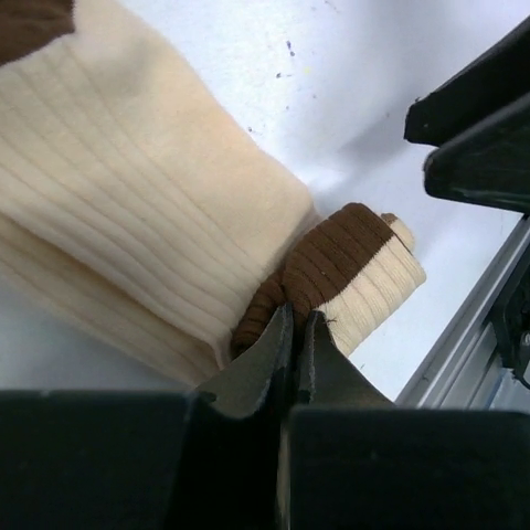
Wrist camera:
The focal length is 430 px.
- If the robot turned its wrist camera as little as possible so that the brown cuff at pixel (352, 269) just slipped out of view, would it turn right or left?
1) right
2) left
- 2) left
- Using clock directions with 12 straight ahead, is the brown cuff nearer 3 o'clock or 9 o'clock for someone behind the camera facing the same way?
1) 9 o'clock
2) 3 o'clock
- 2) 3 o'clock
